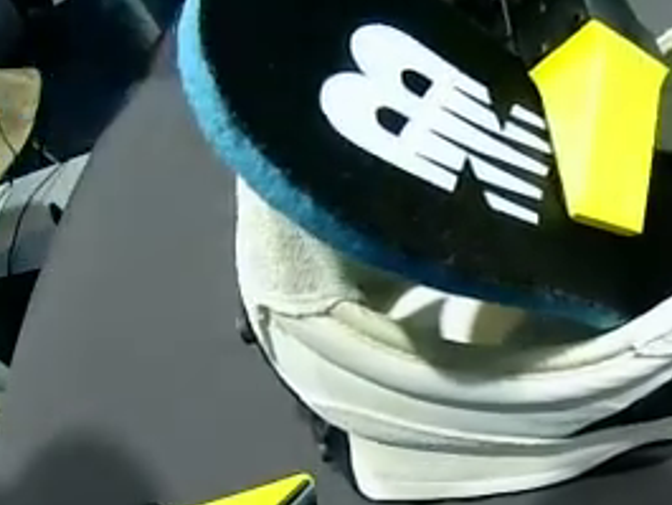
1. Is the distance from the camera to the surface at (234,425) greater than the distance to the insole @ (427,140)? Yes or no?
yes
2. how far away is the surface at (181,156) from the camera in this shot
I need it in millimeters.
The camera is 327 millimeters from the surface at (181,156).
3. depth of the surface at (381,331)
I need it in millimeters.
About 107 millimeters.
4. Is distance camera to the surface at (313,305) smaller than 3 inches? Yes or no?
no
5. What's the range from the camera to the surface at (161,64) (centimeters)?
Around 41.8 centimeters.
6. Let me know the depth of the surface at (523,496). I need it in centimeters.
Roughly 15.9 centimeters from the viewpoint.
